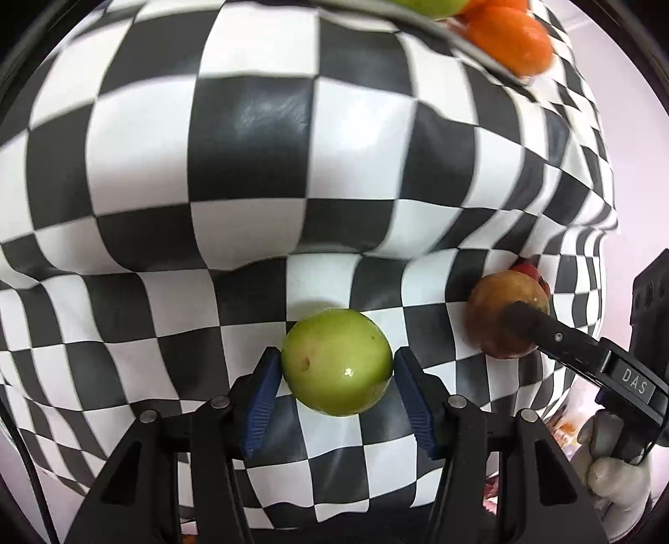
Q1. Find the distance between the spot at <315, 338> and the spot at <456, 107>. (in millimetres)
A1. 120 mm

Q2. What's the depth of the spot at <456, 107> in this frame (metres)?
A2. 0.086 m

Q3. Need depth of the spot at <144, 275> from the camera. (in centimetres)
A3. 11.0 cm

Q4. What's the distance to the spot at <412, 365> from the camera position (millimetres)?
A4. 100 mm

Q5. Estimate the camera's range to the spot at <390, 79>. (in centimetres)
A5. 7.3 cm

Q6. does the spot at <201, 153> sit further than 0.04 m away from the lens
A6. yes

